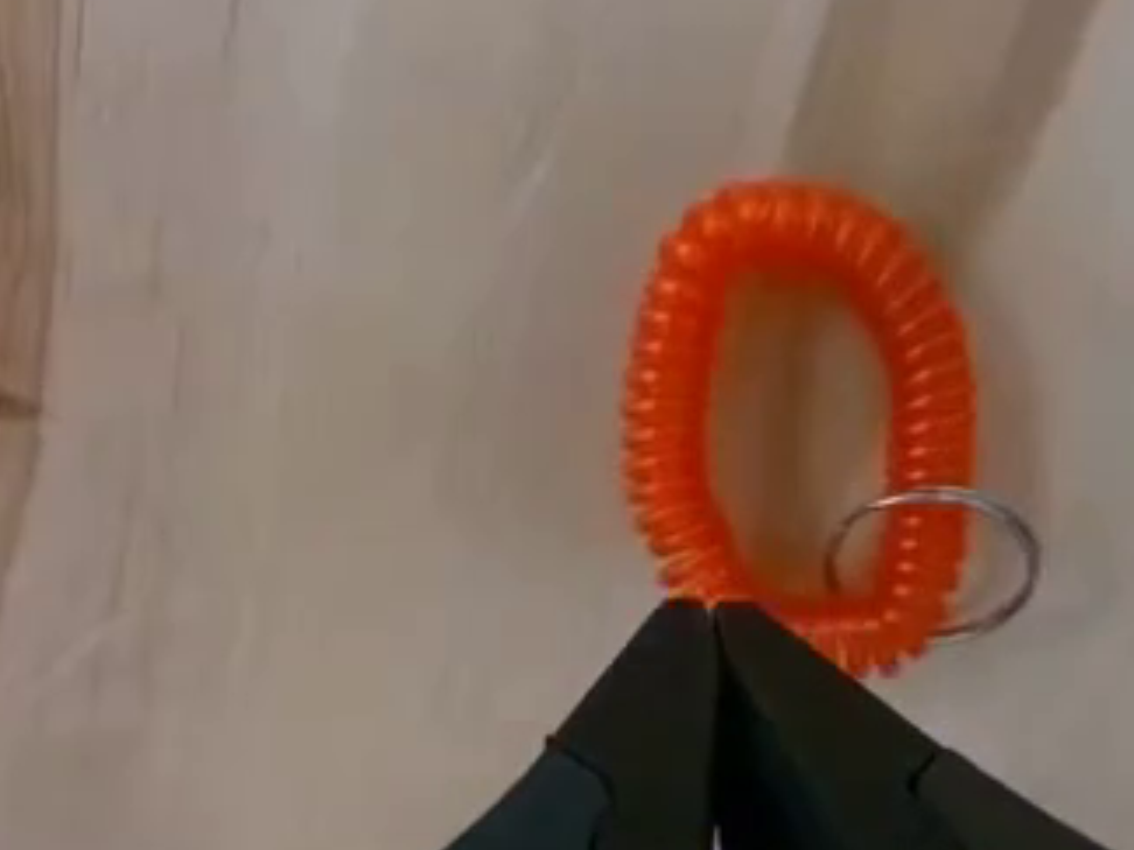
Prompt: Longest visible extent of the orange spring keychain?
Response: It comes to about 61 mm.

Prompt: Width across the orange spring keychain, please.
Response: About 42 mm.

